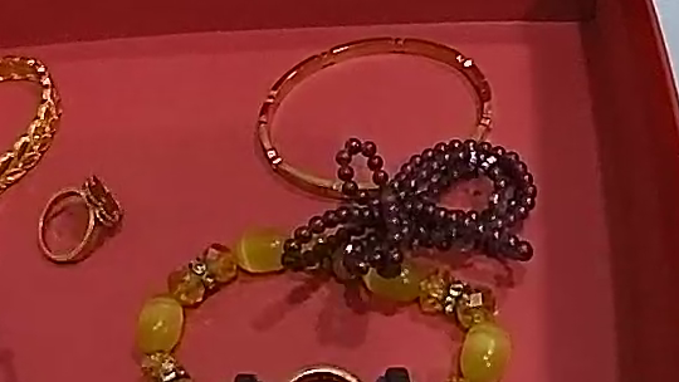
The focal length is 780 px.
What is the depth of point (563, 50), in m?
0.211
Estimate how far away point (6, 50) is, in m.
0.252
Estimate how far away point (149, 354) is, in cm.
17.2
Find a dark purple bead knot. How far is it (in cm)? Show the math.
Pixel: (420, 199)
Opposite edges: (321, 213), (533, 210)
Size in the image = √((533 − 321)² + (213 − 210)²) = 212 px
Real size ≈ 4.9 cm
Depth = focal length × real size / size in the image = 780 × 4.9 / 212 = 18.0 cm
